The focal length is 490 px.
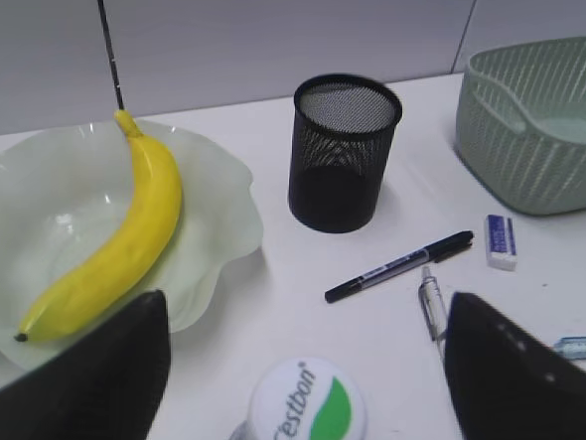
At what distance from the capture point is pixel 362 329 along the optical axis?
1.141 ft

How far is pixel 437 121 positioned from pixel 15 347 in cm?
44.2

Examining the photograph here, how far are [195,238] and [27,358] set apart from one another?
149 mm

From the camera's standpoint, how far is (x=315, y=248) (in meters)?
0.396

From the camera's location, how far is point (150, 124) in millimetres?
409

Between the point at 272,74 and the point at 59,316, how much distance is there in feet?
1.127

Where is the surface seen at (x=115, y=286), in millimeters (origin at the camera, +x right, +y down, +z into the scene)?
(-115, 43, 322)

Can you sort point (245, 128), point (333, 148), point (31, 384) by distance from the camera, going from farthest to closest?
point (245, 128) > point (333, 148) > point (31, 384)

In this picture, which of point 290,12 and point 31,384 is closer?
point 31,384

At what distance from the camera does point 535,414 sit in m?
0.079

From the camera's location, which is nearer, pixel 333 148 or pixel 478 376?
pixel 478 376

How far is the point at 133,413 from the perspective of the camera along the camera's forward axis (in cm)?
10.1

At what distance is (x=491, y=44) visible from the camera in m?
0.596

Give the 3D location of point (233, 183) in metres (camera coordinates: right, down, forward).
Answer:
(-0.046, -0.028, 0.375)

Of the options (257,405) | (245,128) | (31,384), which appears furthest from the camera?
(245,128)

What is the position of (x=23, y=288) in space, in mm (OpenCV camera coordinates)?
(-190, 48, 351)

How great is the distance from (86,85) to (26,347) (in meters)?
0.282

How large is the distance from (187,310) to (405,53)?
0.418m

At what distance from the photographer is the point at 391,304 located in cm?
36.4

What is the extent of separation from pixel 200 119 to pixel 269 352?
277 millimetres

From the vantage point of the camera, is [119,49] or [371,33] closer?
[119,49]

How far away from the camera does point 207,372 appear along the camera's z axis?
318mm

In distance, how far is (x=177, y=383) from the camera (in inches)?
12.28
